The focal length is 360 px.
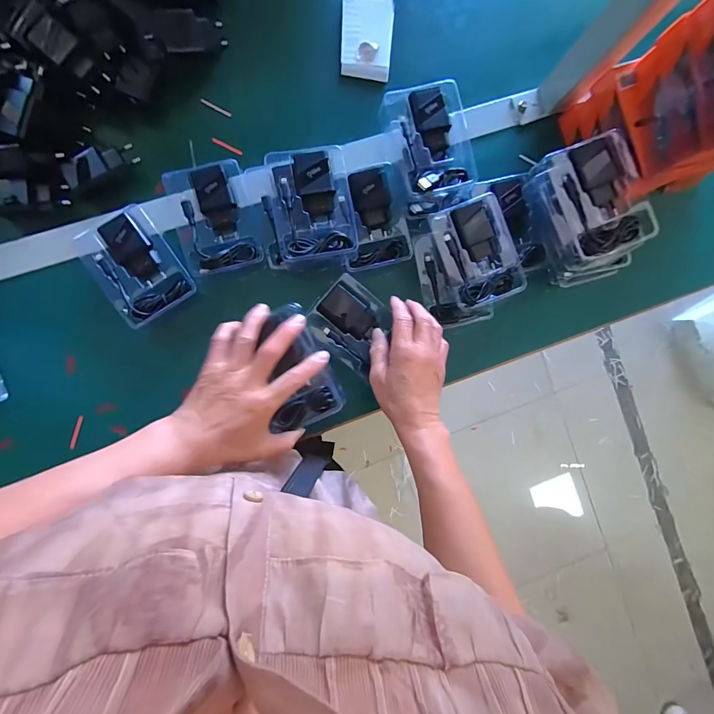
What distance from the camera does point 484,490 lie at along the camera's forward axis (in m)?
1.330

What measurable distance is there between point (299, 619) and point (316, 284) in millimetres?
367

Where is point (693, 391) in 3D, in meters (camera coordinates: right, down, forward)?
(1.276, 0.131, 1.376)

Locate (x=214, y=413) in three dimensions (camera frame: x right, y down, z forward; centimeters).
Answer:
(-12.8, 5.1, 32.6)

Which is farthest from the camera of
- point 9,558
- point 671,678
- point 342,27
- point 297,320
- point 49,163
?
point 671,678

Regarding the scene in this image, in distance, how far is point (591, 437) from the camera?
4.393ft

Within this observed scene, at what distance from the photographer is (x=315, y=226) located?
0.414 meters

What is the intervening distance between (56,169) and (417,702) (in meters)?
0.575

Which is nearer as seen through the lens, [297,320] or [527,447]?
[297,320]

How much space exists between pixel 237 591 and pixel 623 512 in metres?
1.620

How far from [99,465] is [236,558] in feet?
0.641

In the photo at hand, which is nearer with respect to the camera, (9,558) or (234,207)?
(9,558)

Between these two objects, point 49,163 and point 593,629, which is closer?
point 49,163

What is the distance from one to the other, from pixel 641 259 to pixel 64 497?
1.379 metres

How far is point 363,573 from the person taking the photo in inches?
6.94

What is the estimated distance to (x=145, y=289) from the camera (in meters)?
0.420

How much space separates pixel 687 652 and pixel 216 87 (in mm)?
2174

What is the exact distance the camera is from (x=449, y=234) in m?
0.428

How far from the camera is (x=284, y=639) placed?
0.153 meters

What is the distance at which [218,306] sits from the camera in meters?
0.461

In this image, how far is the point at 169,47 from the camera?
16.47 inches

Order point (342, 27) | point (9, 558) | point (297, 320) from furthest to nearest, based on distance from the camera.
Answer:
1. point (342, 27)
2. point (297, 320)
3. point (9, 558)

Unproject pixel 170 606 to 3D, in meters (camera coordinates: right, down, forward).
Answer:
(-0.070, 0.094, 0.136)
